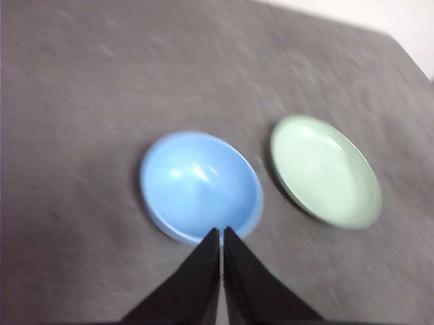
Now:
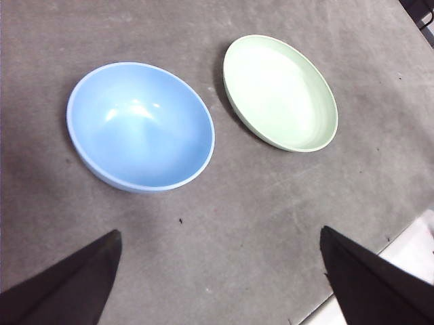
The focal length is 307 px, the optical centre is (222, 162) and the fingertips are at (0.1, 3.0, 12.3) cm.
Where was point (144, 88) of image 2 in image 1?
[205, 155]
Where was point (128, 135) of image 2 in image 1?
[187, 194]
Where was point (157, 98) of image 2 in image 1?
[215, 164]
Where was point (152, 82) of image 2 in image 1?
[213, 152]
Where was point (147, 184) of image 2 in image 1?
[196, 236]
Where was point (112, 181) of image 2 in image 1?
[169, 230]
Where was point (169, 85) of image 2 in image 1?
[226, 154]
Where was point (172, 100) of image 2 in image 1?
[227, 167]
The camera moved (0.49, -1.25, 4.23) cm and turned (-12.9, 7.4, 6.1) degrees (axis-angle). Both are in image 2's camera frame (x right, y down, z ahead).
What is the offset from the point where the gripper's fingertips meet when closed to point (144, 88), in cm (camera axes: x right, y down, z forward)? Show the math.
Same point in image 1: (205, 155)
Lens distortion: small, but the parallax is too slight for a reliable depth
Depth ≈ 32.9 cm
Right of the camera ≈ -8.2 cm
Down from the camera ≈ -8.0 cm
From the fingertips = (right, down, depth) - fingertips = (-8.2, -8.0, 32.9) - (0.1, 3.0, 12.3) = (-8.3, -11.0, 20.6) cm
Would closing now pinch that exact spot? no
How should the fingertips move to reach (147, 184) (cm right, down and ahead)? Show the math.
Same point in image 1: (196, 236)
Lens distortion: small
Without the rotation = (196, 236) rotated by (12.9, -7.4, -6.1) degrees = (161, 171)
Parallax in x = 161 - 147 = 14 px
Pixels from centre = 161 - 222 = -61 px
Depth = (focal length · move right - pixels from centre · move ahead) / parallax = (307 · 0.49 - (-61) · 4.23) / 14 = (150.43 - (-258.03)) / 14 = 408.46 / 14 = 29.2 cm
Right of the camera = (x - centre x) · depth / focal length = (147 - 222) · 29.2 / 307 = -7.1 cm
Down from the camera = (y - centre y) · depth / focal length = (184 - 162) · 29.2 / 307 = 2.1 cm
From the fingertips = (right, down, depth) - fingertips = (-7.1, 2.1, 29.2) - (0.1, 3.0, 12.3) = (-7.2, -0.9, 16.9) cm
Would closing now pinch that exact spot? no
